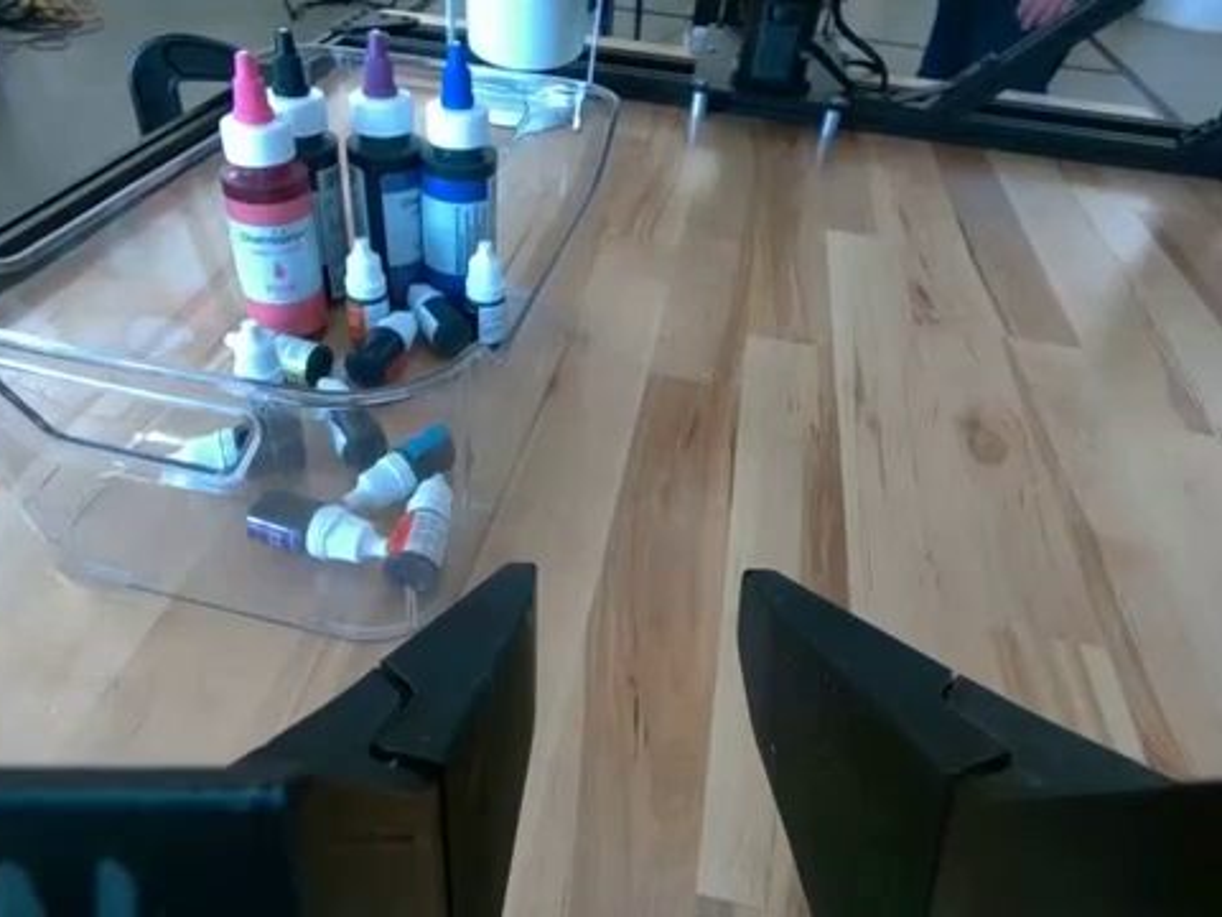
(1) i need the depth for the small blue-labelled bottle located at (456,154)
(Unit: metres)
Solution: 0.357 m
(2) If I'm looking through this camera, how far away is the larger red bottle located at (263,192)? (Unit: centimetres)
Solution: 33.3 cm
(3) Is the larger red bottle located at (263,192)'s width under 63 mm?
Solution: yep
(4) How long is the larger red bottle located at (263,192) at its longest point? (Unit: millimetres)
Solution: 115 mm
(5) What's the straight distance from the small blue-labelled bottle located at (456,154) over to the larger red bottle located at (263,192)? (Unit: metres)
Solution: 0.082 m
